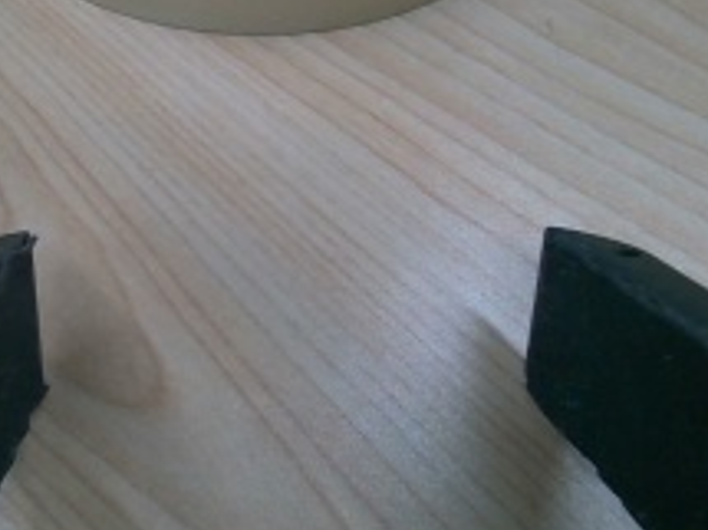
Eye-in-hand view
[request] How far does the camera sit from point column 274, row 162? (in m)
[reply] 0.122 m
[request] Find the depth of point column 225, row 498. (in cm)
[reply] 9.6 cm
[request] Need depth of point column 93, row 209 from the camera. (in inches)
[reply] 4.4 in
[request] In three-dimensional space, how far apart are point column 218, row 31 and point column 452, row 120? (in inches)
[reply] 1.8 in
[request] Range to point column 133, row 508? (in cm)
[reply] 9.3 cm
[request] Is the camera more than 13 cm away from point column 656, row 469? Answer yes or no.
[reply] no
